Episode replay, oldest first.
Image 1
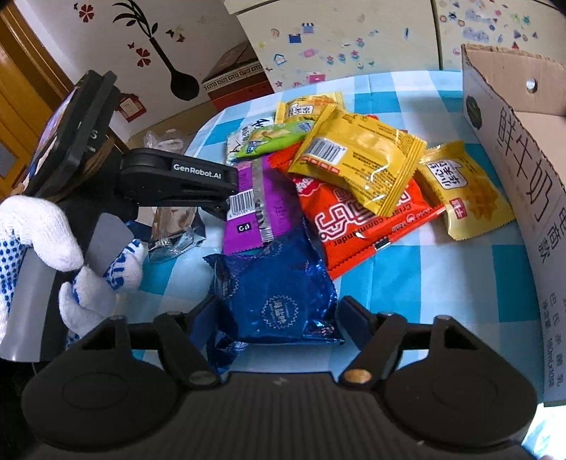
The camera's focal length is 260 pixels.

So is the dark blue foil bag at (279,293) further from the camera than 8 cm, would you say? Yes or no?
Yes.

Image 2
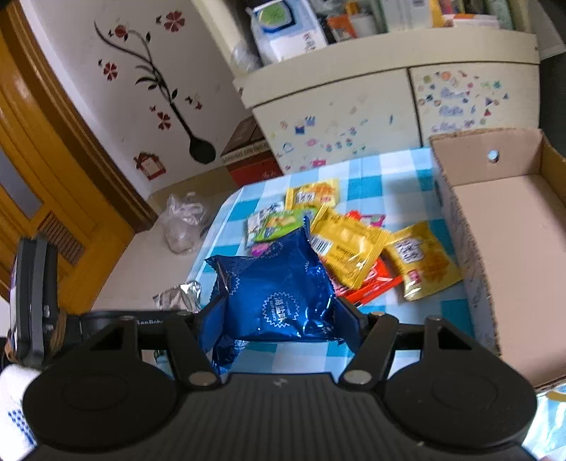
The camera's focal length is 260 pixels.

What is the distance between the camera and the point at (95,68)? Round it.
78 cm, roughly.

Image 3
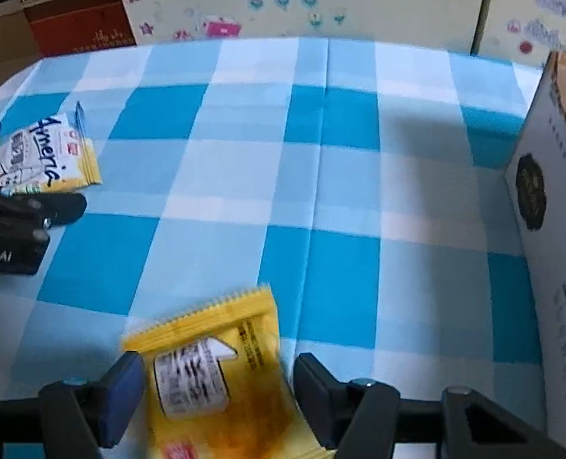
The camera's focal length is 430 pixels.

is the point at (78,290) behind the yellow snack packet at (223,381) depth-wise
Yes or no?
Yes.

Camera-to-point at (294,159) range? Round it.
Depth: 24 cm.

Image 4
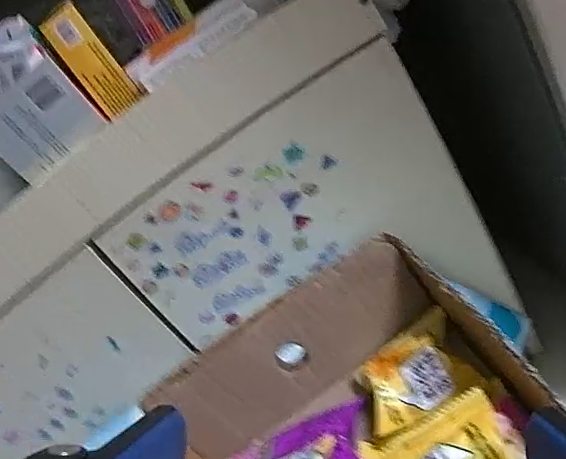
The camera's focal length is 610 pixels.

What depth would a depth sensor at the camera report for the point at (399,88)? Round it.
46 cm, roughly.

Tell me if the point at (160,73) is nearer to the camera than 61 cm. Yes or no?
Yes.

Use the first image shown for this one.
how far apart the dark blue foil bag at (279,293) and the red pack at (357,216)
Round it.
About 7 cm apart.

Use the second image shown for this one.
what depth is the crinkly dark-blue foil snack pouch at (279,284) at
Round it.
Looks like 13 cm.

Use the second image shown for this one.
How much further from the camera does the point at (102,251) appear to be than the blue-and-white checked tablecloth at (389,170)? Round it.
About 76 cm.

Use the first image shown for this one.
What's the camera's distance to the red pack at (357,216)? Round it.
It's about 16 cm away.

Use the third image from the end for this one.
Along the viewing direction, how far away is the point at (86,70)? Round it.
Maybe 78 cm.

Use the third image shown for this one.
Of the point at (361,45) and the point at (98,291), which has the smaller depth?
Looks like the point at (98,291).

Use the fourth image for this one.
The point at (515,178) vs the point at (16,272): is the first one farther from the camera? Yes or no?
Yes.

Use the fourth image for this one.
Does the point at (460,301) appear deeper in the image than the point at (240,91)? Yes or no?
No.

